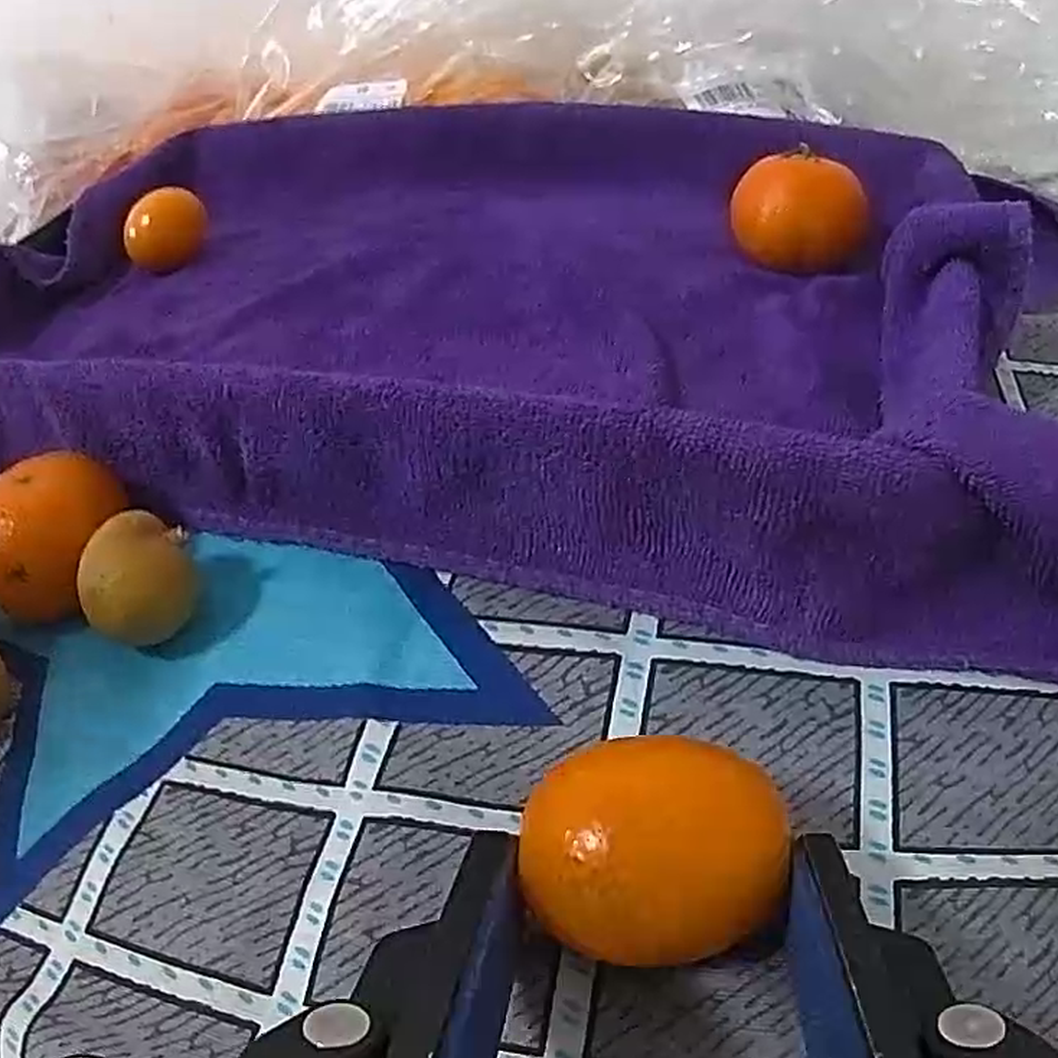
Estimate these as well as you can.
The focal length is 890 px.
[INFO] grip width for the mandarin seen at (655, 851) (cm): 3.4
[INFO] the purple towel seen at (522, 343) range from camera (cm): 22.5
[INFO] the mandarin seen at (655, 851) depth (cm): 10.4
